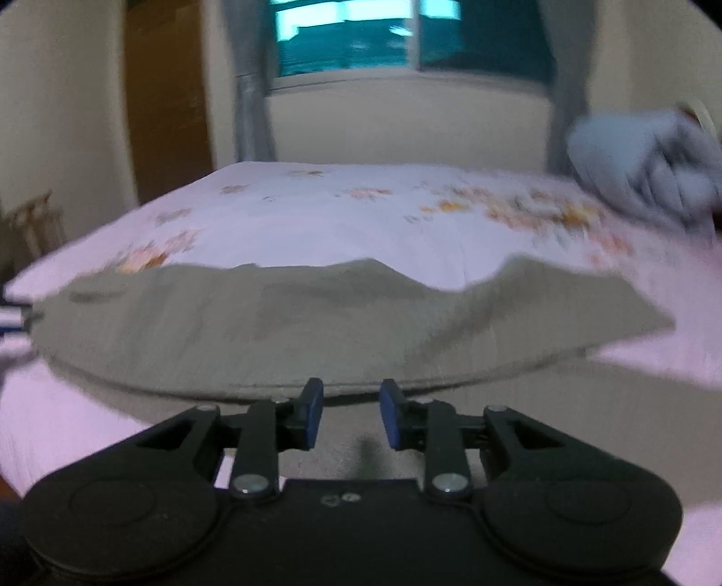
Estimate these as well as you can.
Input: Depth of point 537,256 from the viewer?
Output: 45.6 centimeters
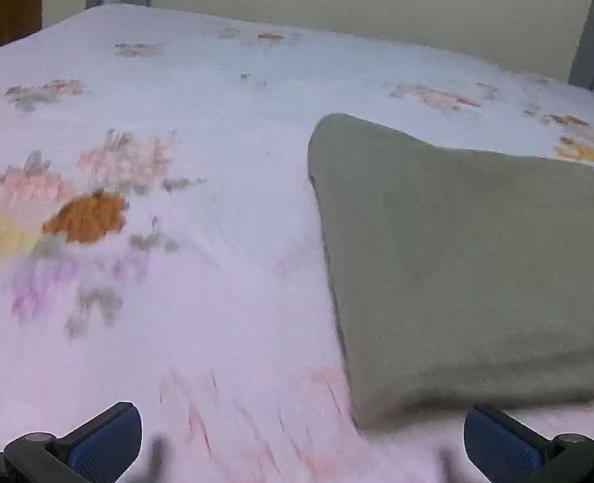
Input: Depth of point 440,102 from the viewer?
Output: 62.7 centimeters
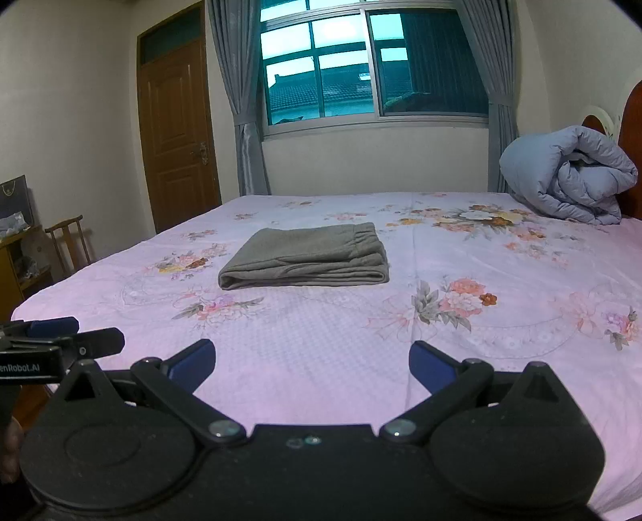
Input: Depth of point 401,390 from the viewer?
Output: 26.5 centimeters
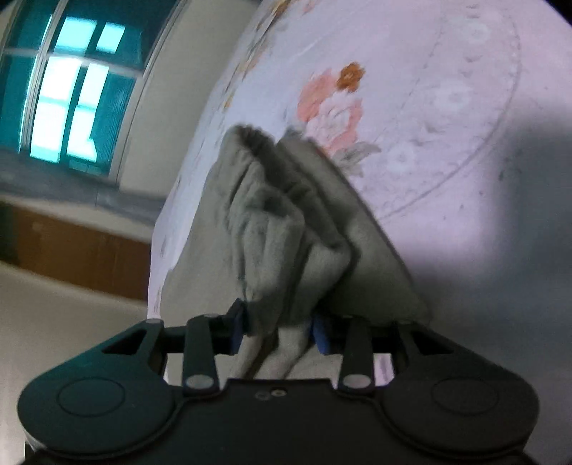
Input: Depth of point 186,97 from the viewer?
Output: 142.8 centimeters
